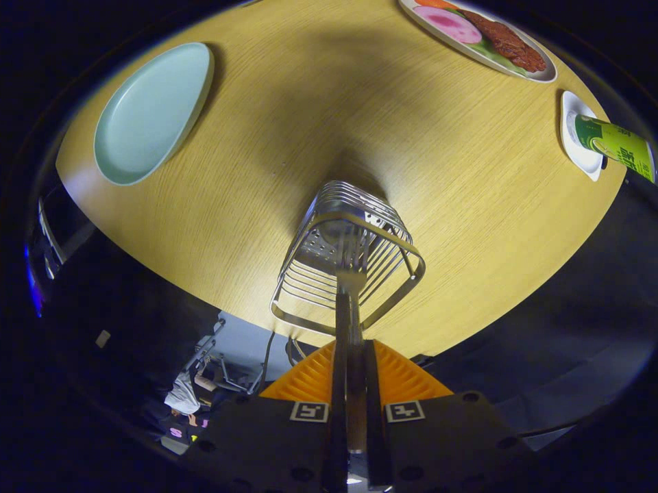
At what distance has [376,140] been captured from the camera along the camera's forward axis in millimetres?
174

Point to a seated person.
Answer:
[187, 397]

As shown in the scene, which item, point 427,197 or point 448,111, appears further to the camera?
point 427,197

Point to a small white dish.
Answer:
(578,148)

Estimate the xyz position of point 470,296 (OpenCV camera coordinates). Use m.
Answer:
(0.206, 0.085, 0.275)

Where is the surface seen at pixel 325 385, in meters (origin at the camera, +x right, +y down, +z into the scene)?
(-0.004, 0.073, 0.085)

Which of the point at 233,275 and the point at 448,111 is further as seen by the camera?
the point at 233,275

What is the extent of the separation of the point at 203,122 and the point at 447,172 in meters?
0.25

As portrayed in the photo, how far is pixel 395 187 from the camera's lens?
0.652 feet

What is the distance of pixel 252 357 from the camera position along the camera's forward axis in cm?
162.1

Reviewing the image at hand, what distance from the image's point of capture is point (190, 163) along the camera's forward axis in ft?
0.63

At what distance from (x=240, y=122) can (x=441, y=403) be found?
0.859 feet

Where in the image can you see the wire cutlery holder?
(298,290)

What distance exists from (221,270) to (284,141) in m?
0.20

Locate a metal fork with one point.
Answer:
[351,288]

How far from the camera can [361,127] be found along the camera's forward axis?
0.17 metres

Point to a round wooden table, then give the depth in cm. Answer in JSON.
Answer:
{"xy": [338, 109], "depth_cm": 16.0}

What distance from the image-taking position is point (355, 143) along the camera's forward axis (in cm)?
17.8

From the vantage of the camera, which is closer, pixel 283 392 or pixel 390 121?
pixel 283 392

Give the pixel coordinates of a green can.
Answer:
(615, 145)

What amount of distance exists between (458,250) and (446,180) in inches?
3.90

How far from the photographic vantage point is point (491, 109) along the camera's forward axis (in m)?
0.13

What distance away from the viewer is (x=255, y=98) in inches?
6.09
